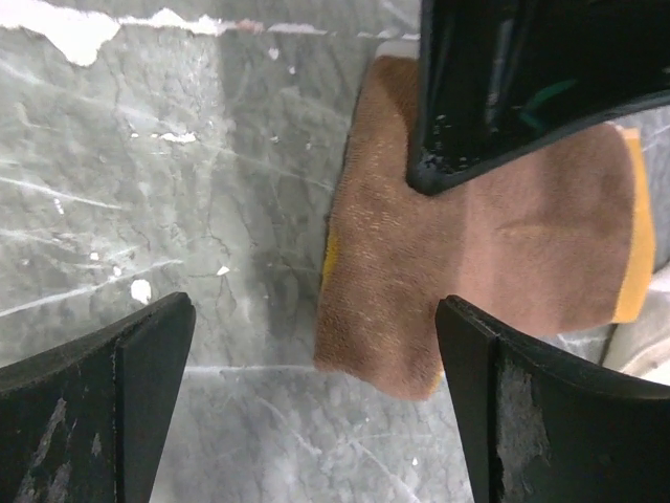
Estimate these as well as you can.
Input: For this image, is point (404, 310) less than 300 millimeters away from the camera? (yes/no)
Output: Yes.
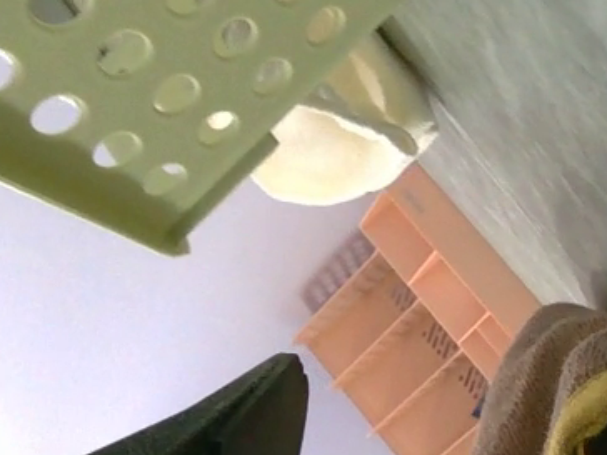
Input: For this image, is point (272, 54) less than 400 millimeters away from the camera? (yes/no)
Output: Yes.
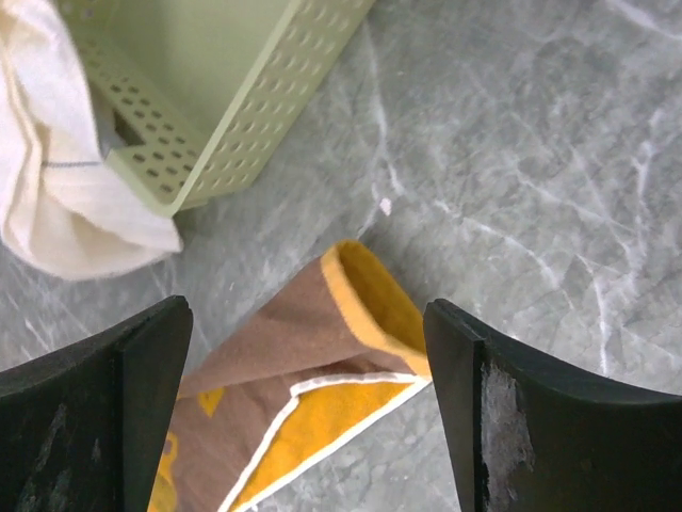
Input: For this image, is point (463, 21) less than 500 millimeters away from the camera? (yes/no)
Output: Yes.
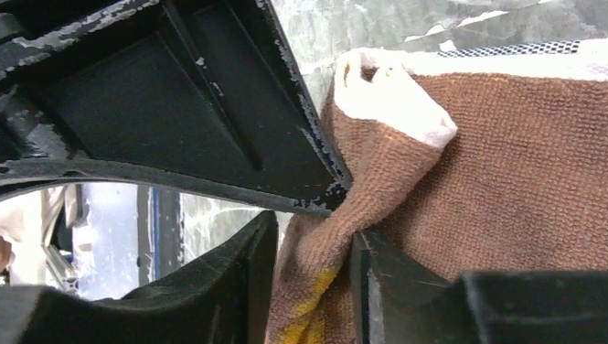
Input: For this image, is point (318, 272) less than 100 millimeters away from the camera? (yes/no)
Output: No.
